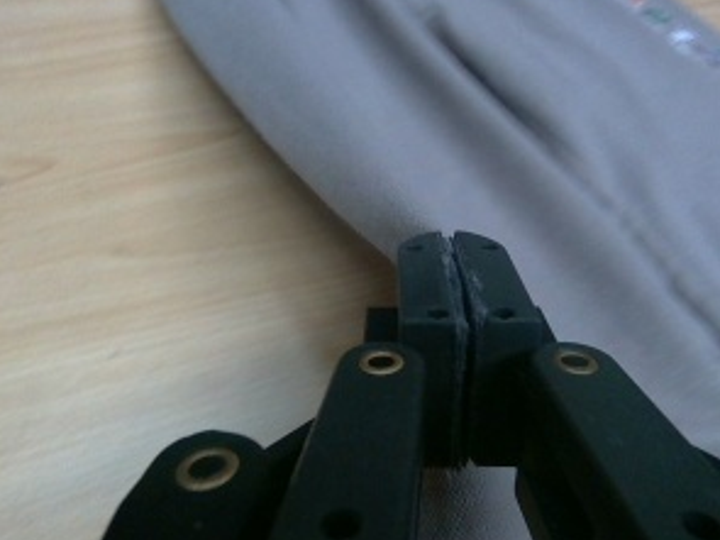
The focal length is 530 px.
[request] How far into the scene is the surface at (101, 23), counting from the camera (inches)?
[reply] Depth: 10.7 in.
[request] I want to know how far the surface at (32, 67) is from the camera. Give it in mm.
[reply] Approximately 247 mm.
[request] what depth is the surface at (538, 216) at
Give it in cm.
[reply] About 21.2 cm from the camera.
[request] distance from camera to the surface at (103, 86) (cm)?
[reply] Around 24.4 cm.
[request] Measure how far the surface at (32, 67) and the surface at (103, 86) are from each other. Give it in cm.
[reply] Best guess: 3.4 cm.
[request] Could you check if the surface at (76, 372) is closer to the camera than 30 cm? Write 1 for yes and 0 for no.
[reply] 1
